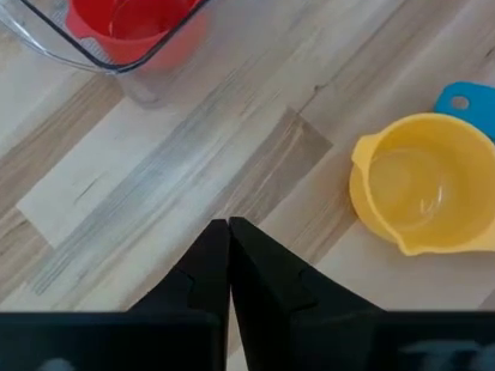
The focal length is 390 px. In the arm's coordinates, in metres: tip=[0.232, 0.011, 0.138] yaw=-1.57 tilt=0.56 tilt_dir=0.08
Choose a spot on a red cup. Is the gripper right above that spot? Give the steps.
Red cup: pixel (130, 7)
Going straight down, the gripper lands at: (219, 243)
Error right in the picture ≈ -0.062 m
Error up in the picture ≈ 0.173 m
Picture right, in the arm's axes = (cos(yaw), sin(yaw)) = (cos(-1.57), sin(-1.57)) = (0.001, -1.000)
Picture up, in the arm's axes = (-sin(yaw), cos(yaw)) = (1.000, 0.001)
Move = error right * picture right + error up * picture up = -0.062 * (0.001, -1.000) + 0.173 * (1.000, 0.001) = (0.173, 0.062) m
Target = tip + move = (0.232, 0.011) + (0.173, 0.062) = (0.405, 0.073) m
Length of the move = sqrt(0.173^2 + 0.062^2) = 0.184 m
Lined up (within 0.02 m)? 0.184 >= 0.02, so no
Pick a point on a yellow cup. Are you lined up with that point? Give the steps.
Yellow cup: pixel (444, 199)
Going straight down, the gripper lands at: (219, 243)
Error right in the picture ≈ 0.145 m
Error up in the picture ≈ 0.026 m
Picture right, in the arm's axes = (cos(yaw), sin(yaw)) = (cos(-1.57), sin(-1.57)) = (0.001, -1.000)
Picture up, in the arm's axes = (-sin(yaw), cos(yaw)) = (1.000, 0.001)
Move = error right * picture right + error up * picture up = 0.145 * (0.001, -1.000) + 0.026 * (1.000, 0.001) = (0.026, -0.145) m
Target = tip + move = (0.232, 0.011) + (0.026, -0.145) = (0.258, -0.134) m
Length of the move = sqrt(0.026^2 + (-0.145)^2) = 0.147 m
Lined up (within 0.02 m)? 0.147 >= 0.02, so no
